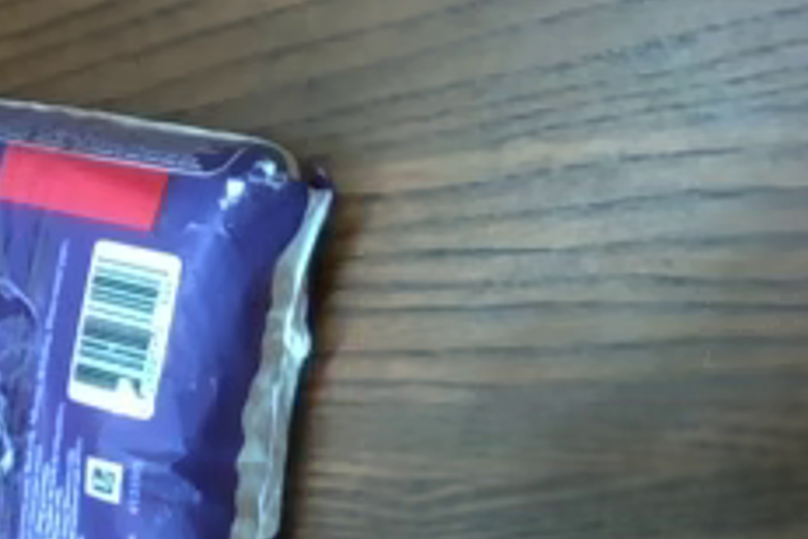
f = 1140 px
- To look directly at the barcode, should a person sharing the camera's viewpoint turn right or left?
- left
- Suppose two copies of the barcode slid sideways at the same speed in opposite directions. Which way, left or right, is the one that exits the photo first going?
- left
